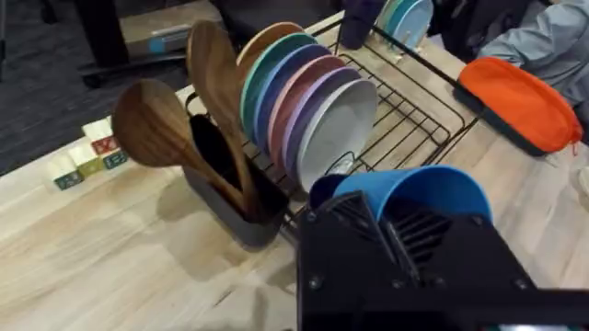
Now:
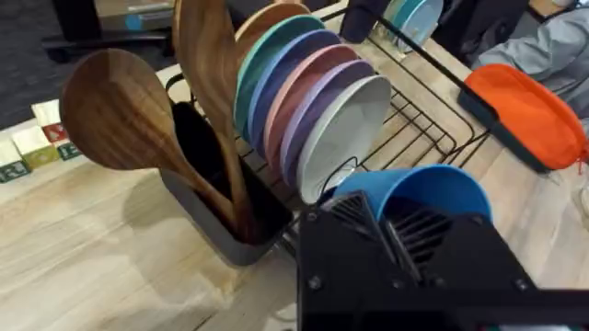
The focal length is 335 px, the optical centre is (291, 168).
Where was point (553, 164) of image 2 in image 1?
[547, 147]
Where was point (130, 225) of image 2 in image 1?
[163, 219]
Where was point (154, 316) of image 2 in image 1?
[186, 291]
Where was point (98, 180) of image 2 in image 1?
[136, 184]
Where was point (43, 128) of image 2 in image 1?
[92, 143]
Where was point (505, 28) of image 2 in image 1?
[511, 19]
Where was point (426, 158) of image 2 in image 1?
[422, 149]
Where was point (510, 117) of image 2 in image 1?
[502, 106]
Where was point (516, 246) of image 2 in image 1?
[510, 225]
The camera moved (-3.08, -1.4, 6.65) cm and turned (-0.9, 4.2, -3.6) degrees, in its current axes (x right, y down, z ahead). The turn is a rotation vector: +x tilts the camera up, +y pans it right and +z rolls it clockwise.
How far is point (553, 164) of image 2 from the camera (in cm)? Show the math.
Same point in image 1: (547, 147)
Lens distortion: small
With the camera's turn undone = (547, 147) rotated by (0.9, -4.2, 3.6) degrees = (511, 157)
Disparity in x = 511 - 553 = -42 px
Pixels from centre = 511 - 291 = 220 px
Depth = (focal length · move right - pixels from centre · move ahead) / disparity = (335 · (-3.08) - 220 · 6.65) / (-42) = (-1031.8 - 1463) / (-42) = -2494.8 / (-42) = 59.4 cm
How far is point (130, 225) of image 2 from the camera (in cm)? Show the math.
Same point in image 1: (163, 219)
Lens distortion: small
With the camera's turn undone = (163, 219) rotated by (0.9, -4.2, 3.6) degrees = (131, 206)
Disparity in y = 206 - 225 = -19 px
Pixels from centre = 206 - 168 = 38 px
Depth = (focal length · move down - pixels from centre · move ahead) / disparity = (335 · (-1.4) - 38 · 6.65) / (-19) = (-469 - 252.7) / (-19) = -721.7 / (-19) = 38.0 cm
